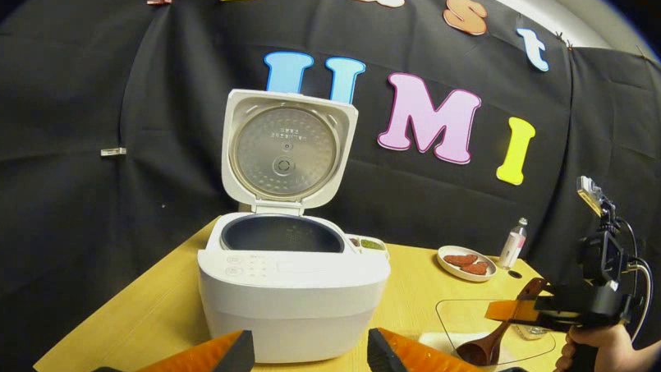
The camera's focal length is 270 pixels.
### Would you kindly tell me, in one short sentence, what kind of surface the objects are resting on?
They are resting on a light, yellowish wood-coloured tabletop.

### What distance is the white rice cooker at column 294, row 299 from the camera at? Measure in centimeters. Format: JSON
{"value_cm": 24.0}

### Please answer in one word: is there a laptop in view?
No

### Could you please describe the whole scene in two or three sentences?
A white rice cooker with its lid open stands on a table, with a plate of reddish-brown food, a small bottle and a dark wooden spoon to its right. Colourful cut-out letters decorate the dark fabric behind it. At the right edge, a hand holds a black gripper device with orange fingers, and parts of another gripper show along the bottom.

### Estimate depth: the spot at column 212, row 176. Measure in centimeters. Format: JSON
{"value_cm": 83.0}

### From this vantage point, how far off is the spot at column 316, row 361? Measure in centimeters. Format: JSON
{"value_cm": 29.9}

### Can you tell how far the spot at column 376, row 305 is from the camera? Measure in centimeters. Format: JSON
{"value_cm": 28.3}

